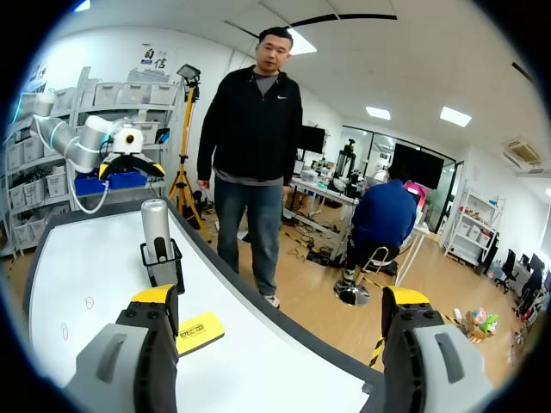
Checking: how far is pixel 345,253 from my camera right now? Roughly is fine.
Maybe 1.9 m.
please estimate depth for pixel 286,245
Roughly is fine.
About 2.1 m.
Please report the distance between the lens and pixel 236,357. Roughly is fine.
That's 0.2 m.
